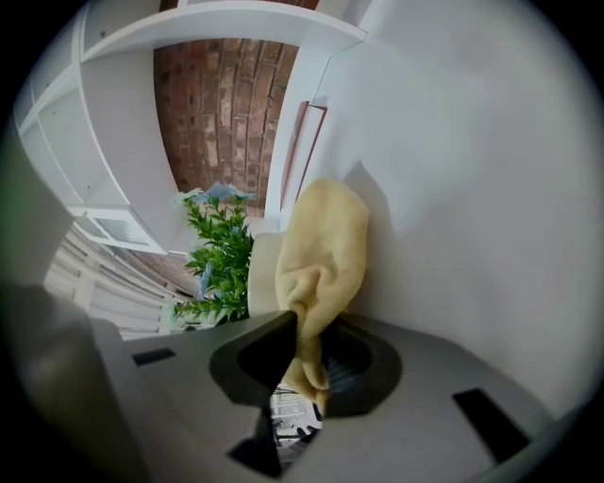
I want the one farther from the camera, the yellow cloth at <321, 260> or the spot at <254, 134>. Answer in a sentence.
The spot at <254, 134> is the more distant one.

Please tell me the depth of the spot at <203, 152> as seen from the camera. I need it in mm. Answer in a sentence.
It's roughly 455 mm from the lens.

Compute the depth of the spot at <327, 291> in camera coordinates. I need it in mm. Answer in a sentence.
It's roughly 96 mm from the lens.

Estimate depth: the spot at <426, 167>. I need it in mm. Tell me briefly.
Estimated at 58 mm.

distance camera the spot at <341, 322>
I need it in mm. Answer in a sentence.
It's roughly 84 mm from the lens.

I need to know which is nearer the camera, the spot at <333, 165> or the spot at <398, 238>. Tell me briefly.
The spot at <398, 238>, it seems.

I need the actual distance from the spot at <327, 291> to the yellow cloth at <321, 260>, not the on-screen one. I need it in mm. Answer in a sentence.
I'd say 24 mm.

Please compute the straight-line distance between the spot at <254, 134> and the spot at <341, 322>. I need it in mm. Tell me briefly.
Straight line: 611 mm.

